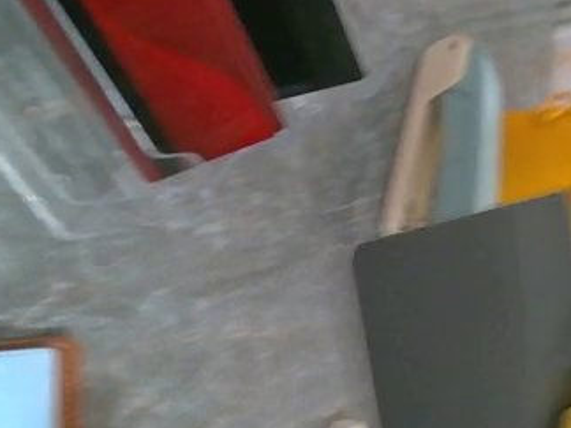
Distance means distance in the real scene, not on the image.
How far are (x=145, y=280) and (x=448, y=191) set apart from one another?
215 mm

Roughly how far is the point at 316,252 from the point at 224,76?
0.549 ft

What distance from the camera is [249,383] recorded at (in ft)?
1.13

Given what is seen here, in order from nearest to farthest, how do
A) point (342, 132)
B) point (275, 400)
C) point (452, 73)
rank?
point (275, 400), point (342, 132), point (452, 73)

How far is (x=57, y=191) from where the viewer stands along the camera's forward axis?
0.27m

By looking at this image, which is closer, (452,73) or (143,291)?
(143,291)

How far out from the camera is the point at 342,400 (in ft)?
1.34

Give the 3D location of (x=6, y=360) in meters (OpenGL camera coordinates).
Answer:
(-0.092, -0.049, -0.236)

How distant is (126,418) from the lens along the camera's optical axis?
284 millimetres

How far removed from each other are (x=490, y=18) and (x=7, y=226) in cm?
47.9

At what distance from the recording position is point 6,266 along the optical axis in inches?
9.80

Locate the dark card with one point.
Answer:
[474, 381]

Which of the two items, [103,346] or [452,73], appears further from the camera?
[452,73]

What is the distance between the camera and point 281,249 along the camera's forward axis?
367 millimetres

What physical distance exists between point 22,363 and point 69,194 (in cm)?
6.5

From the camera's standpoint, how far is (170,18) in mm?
232

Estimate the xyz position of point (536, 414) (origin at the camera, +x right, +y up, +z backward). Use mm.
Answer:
(41, -33, -107)

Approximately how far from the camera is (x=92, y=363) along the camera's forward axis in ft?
0.90
